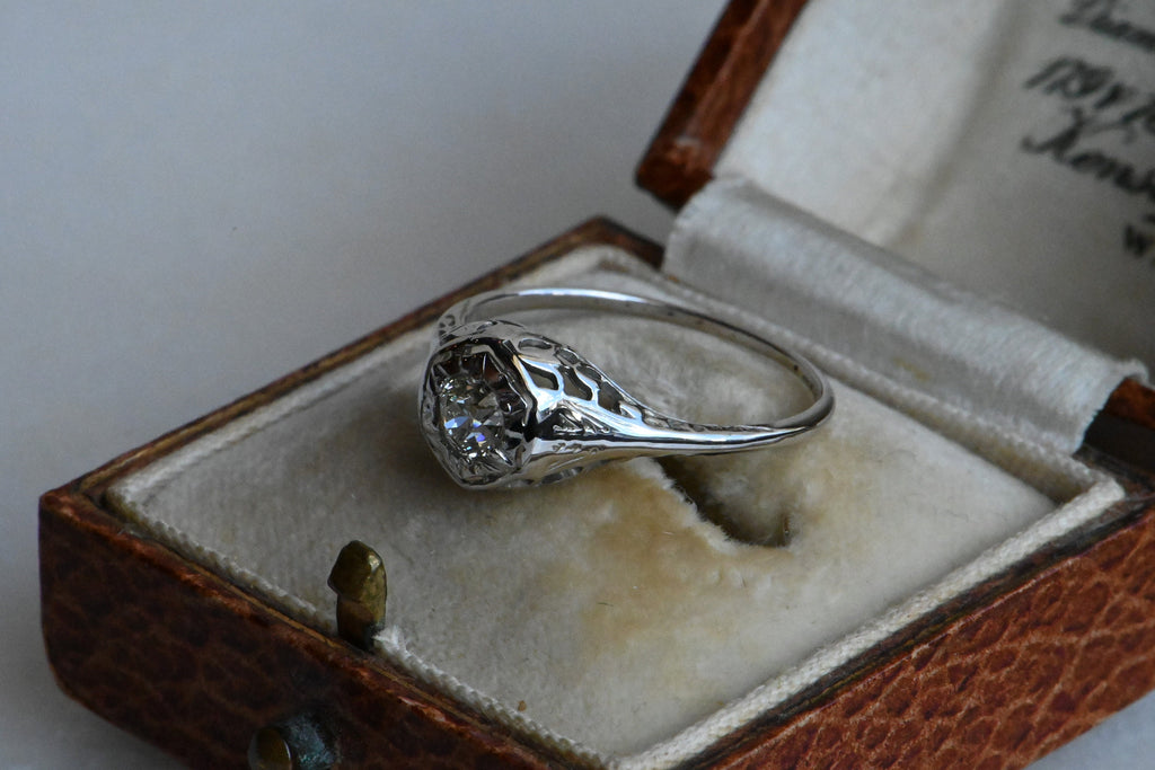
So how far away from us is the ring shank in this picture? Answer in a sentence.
From the viewpoint of this photo, the ring shank is 5.2 in away.
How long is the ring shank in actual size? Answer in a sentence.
The length of the ring shank is about 0.8 in.
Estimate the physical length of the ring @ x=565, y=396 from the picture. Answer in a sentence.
From one end to the other, the ring @ x=565, y=396 is roughly 0.8 in.
